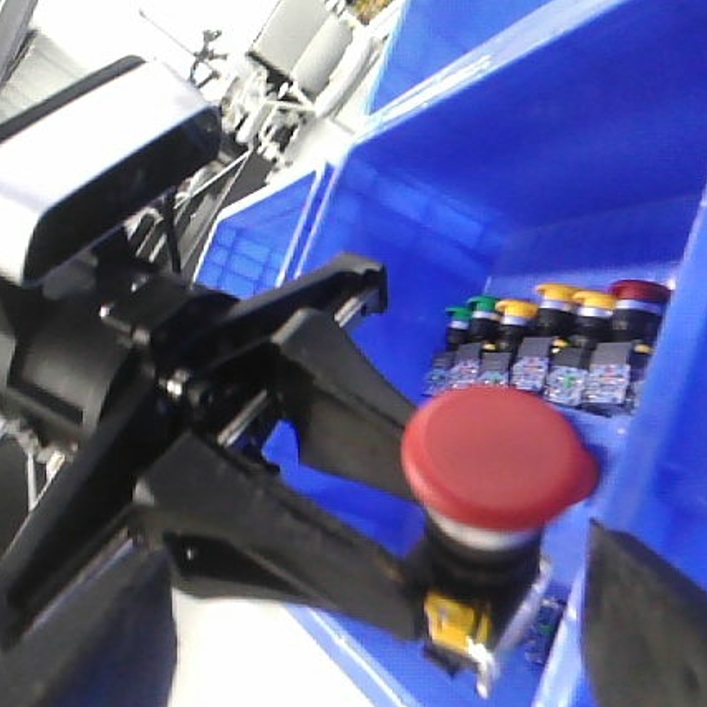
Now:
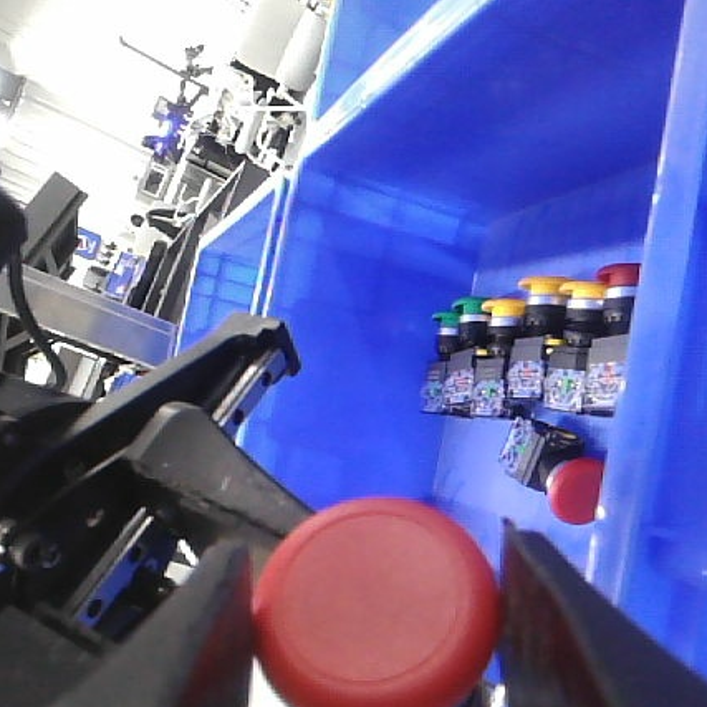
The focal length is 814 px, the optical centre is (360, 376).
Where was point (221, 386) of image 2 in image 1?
[329, 309]
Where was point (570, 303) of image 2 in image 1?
[580, 311]
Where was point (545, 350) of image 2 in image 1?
[551, 349]
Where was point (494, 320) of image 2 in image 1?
[505, 318]
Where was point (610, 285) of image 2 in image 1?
[620, 298]
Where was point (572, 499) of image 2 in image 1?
hidden
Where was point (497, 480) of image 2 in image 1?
hidden
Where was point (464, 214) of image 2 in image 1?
[488, 222]
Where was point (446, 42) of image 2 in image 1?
[517, 60]
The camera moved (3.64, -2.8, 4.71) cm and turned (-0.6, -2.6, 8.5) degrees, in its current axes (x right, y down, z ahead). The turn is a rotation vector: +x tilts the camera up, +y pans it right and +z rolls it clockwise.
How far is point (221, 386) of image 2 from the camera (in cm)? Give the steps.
In image 1: (329, 309)
Lens distortion: small
With the camera's turn undone = (329, 309) rotated by (0.6, 2.6, -8.5) degrees = (356, 303)
Parallax in x = 356 - 221 = 135 px
Pixels from centre = 356 - 360 = -4 px
Depth = (focal length * move right - pixels from centre * move ahead) / parallax = (814 * 3.64 - (-4) * 4.71) / 135 = (2962.96 - (-18.84)) / 135 = 2981.8 / 135 = 22.1 cm
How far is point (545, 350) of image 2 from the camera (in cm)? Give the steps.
In image 1: (551, 349)
Lens distortion: small
With the camera's turn undone = (551, 349) rotated by (0.6, 2.6, -8.5) degrees = (584, 309)
Parallax in y = 309 - 350 = -41 px
Pixels from centre = 309 - 376 = -67 px
Depth = (focal length * move down - pixels from centre * move ahead) / parallax = (814 * (-2.8) - (-67) * 4.71) / (-41) = (-2279.2 - (-315.57)) / (-41) = -1963.63 / (-41) = 47.9 cm
